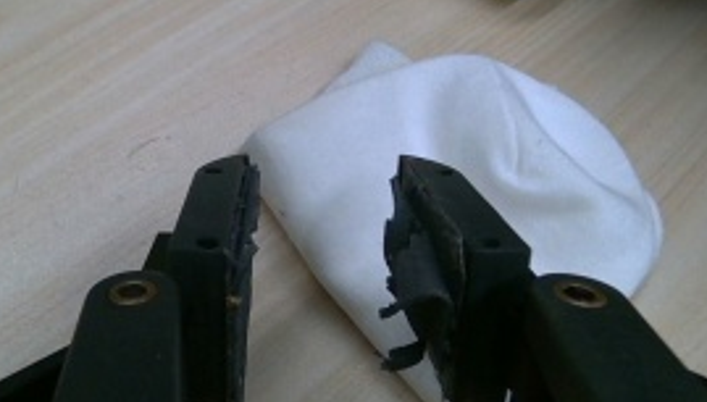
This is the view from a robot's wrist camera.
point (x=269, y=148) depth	13.0 cm
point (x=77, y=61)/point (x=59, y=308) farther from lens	point (x=77, y=61)
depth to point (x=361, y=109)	13.4 cm
